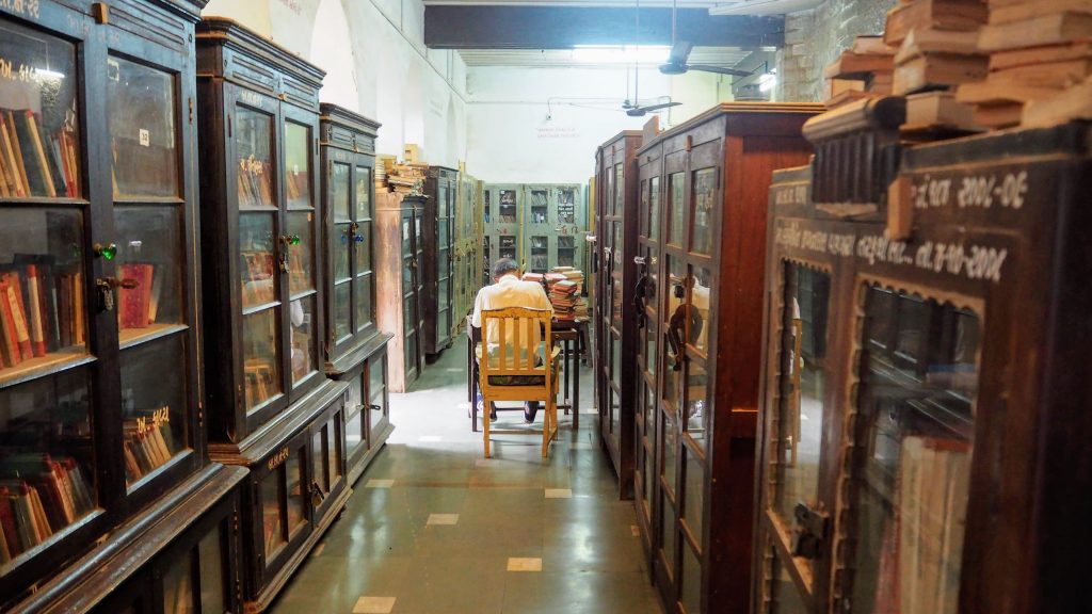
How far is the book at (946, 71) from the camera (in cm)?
105.5
